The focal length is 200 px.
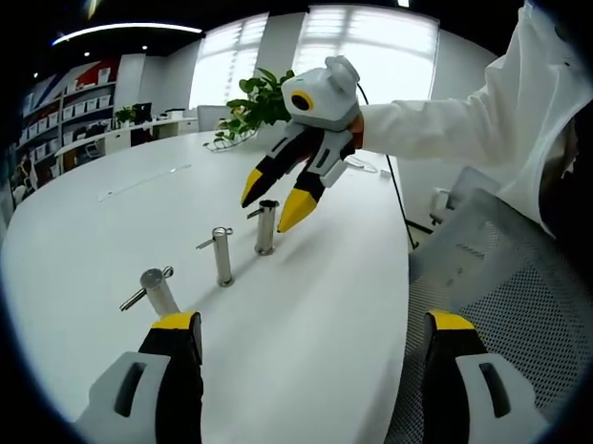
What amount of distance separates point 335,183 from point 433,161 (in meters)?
1.969

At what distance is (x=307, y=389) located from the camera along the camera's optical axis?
0.377 ft

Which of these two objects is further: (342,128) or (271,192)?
(271,192)

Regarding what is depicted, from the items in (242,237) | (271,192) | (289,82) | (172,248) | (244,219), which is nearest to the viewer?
(289,82)

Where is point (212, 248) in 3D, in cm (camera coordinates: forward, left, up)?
(23.8, 10.7, -3.3)

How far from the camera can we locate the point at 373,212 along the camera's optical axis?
0.412 meters

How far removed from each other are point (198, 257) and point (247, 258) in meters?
0.062

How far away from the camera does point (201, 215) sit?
300 mm

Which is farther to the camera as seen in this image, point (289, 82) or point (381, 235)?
point (381, 235)

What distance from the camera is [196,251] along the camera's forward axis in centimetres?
22.8

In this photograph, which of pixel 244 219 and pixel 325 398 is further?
pixel 244 219

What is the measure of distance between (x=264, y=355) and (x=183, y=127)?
3231 mm

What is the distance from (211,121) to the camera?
56.10 inches

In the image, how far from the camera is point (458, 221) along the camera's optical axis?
221mm

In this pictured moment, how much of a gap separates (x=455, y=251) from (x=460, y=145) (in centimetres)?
15.4

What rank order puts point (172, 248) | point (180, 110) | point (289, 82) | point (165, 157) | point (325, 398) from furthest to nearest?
point (180, 110), point (165, 157), point (172, 248), point (289, 82), point (325, 398)

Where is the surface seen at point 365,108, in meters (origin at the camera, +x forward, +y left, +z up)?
(0.227, -0.089, 0.152)

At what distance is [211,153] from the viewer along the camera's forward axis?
0.645m

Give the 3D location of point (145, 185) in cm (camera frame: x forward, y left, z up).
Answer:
(36.2, 34.6, 8.4)

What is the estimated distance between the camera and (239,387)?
10.8 cm

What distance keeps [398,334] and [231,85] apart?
11.935ft

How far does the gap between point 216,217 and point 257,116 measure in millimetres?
580

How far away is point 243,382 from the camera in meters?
0.113
